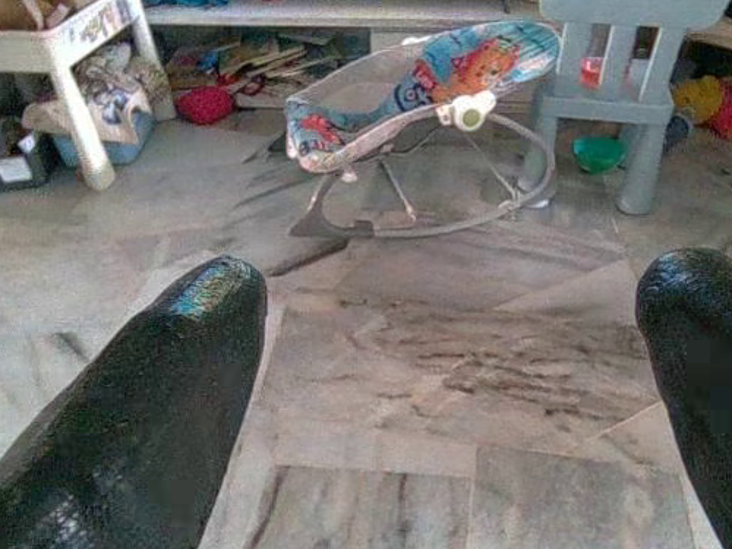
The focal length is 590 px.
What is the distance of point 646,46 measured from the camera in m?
1.166

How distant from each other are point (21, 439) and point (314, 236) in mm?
1281

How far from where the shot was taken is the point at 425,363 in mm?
1043

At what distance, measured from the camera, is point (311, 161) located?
1.216 metres

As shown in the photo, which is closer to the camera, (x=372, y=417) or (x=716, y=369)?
(x=716, y=369)

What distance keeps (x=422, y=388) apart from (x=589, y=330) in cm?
33.6

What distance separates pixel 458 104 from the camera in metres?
1.154

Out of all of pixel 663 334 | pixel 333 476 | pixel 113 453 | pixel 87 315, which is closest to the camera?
pixel 113 453

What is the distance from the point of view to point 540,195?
136.8 centimetres

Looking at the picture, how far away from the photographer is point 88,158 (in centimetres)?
150.6

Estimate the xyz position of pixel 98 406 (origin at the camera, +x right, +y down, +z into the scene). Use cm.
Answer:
(-2.8, 1.4, 6.5)

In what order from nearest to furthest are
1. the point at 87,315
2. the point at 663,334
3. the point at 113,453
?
the point at 113,453
the point at 663,334
the point at 87,315

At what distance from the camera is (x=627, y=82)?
119.4 centimetres

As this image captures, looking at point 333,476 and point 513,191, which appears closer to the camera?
point 333,476

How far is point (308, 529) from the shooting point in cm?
84.8

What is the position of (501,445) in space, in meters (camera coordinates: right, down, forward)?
(0.210, 0.266, 0.913)

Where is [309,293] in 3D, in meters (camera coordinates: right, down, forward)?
(-0.112, 0.038, 1.200)

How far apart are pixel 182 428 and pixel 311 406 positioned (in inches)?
37.37

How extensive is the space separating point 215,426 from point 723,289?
0.239 ft

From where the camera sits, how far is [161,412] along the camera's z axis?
6.8 centimetres

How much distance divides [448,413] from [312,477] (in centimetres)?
23.7

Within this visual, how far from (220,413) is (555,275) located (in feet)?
3.882

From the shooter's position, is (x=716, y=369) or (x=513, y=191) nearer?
(x=716, y=369)
